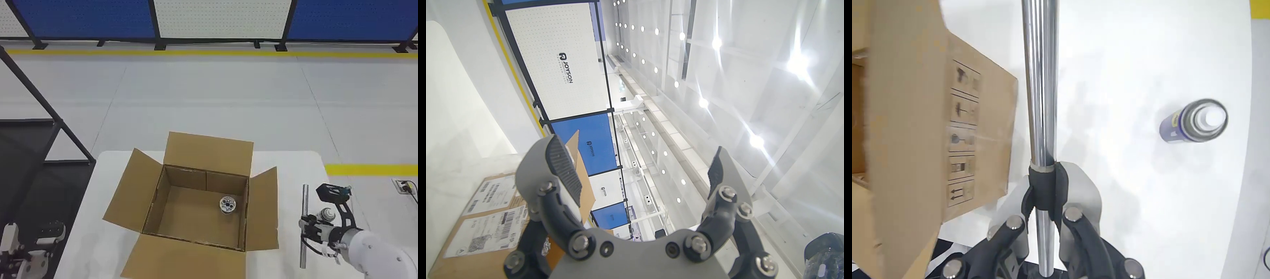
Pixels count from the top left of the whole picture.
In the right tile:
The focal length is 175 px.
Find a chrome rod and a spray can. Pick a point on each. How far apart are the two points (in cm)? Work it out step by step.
Chrome rod: at (1037, 85), depth ≈ 8.3 cm
Spray can: at (1191, 121), depth ≈ 17.1 cm
Gap across the image ≈ 15.1 cm
Depth gap = 17.1 - 8.3 = 8.8 cm
Total distance = √(gap across the image² + depth gap²) = √(15.1² + 8.8²) = 17.5 cm
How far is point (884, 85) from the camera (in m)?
0.110
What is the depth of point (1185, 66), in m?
0.245
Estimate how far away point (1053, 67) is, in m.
0.080
